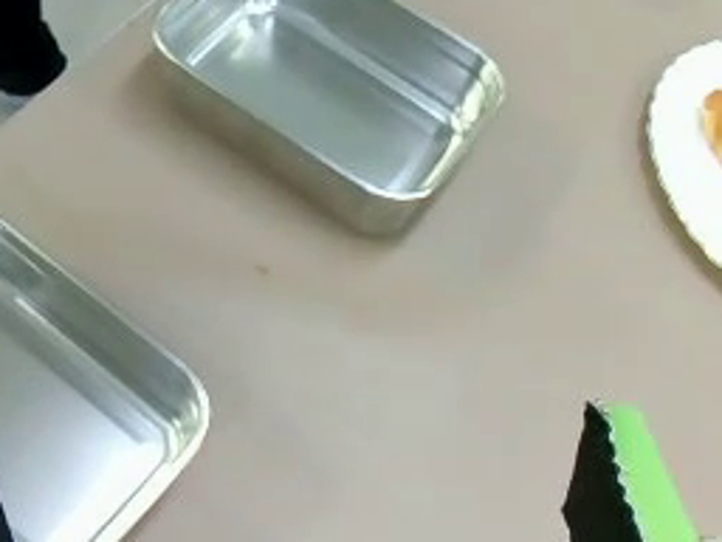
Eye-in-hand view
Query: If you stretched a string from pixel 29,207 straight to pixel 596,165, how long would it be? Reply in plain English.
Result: As the crow flies, pixel 29,207 to pixel 596,165 is 34.7 cm.
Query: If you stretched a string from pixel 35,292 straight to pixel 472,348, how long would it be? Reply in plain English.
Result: As the crow flies, pixel 35,292 to pixel 472,348 is 23.3 cm.
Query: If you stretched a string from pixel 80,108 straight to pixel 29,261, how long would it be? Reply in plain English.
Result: As the crow flies, pixel 80,108 to pixel 29,261 is 13.5 cm.
